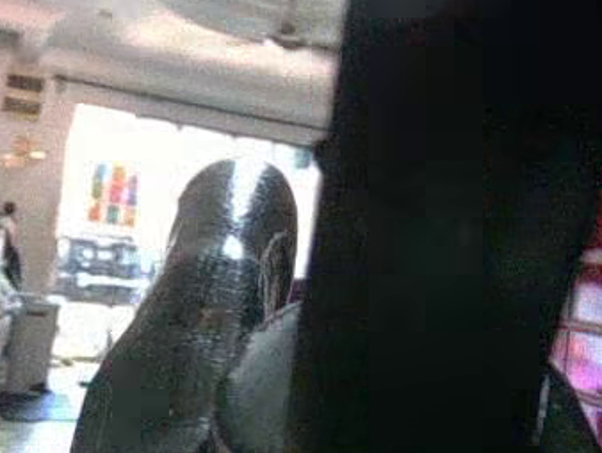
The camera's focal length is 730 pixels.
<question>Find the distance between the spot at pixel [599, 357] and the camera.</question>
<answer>55.3 centimetres.</answer>
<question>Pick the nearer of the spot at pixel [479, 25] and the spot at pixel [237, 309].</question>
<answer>The spot at pixel [479, 25].</answer>
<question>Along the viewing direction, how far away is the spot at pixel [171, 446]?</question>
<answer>6.9 centimetres.</answer>
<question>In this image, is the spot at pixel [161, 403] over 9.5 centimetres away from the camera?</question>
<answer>No.</answer>
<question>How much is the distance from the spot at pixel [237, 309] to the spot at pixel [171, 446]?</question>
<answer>1.5 centimetres.</answer>
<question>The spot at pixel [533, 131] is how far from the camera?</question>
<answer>5.1 centimetres.</answer>
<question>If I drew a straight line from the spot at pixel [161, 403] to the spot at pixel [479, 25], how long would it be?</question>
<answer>4.5 centimetres.</answer>
